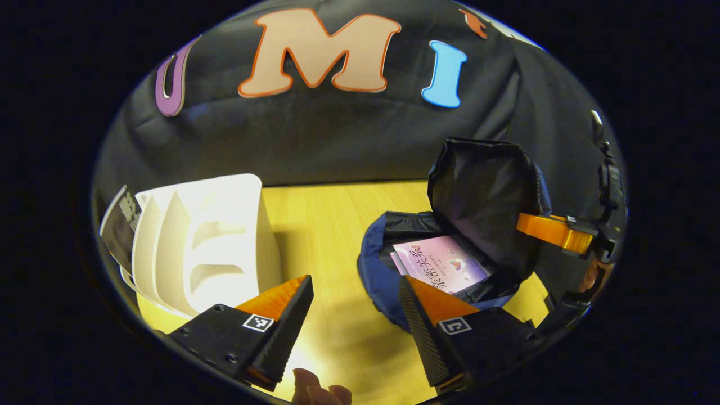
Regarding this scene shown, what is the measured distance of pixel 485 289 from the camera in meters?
0.273

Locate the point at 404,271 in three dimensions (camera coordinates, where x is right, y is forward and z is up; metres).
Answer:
(0.085, 0.307, -0.142)

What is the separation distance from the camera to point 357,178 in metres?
0.576

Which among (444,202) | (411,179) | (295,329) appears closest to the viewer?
(295,329)

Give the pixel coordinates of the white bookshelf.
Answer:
(208,236)

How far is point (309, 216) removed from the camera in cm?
46.2

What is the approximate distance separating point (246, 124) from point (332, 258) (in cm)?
40.7

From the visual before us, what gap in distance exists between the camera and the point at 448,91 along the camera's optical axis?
0.404 m

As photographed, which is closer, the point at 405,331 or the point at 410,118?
the point at 405,331

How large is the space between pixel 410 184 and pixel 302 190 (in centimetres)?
39.6

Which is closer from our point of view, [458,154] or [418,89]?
[458,154]

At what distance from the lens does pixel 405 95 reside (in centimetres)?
39.5

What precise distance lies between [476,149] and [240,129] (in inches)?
18.93

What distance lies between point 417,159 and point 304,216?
0.427 meters

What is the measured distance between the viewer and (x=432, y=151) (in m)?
0.571

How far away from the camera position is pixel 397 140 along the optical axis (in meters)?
0.501

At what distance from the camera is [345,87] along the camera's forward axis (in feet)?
1.106

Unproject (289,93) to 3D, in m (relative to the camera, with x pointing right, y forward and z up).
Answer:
(-0.154, 0.304, 0.280)

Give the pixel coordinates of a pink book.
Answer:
(441, 264)
